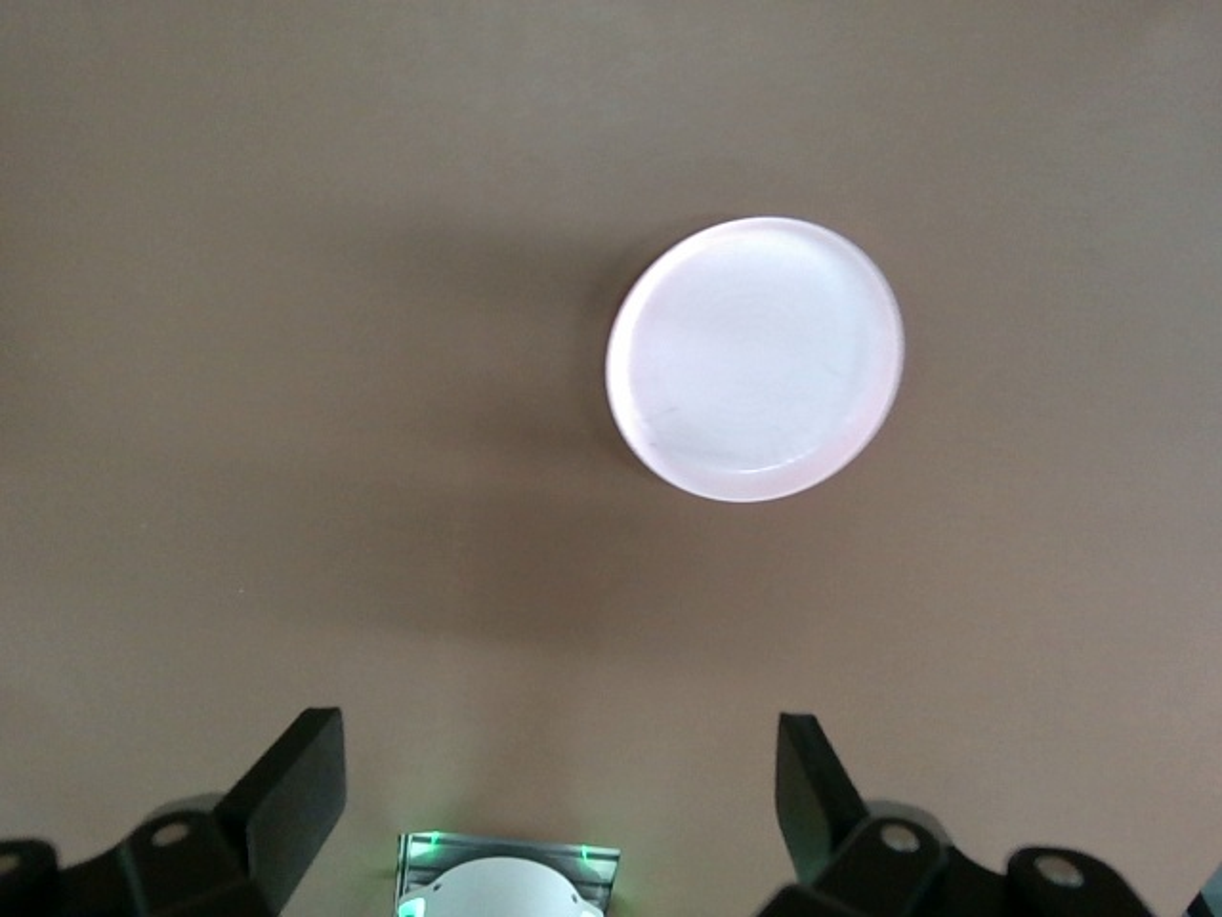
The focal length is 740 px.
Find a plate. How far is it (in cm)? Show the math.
Position in the image: (757, 344)
Edges: (608, 360), (902, 360)
Apparent size = 902 - 608 = 294 px
Actual size ≈ 18.6 cm
Depth = focal length × actual size / apparent size = 740 × 18.6 / 294 = 46.8 cm
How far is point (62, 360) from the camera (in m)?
0.465
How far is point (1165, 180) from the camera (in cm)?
44.9
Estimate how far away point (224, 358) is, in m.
0.470
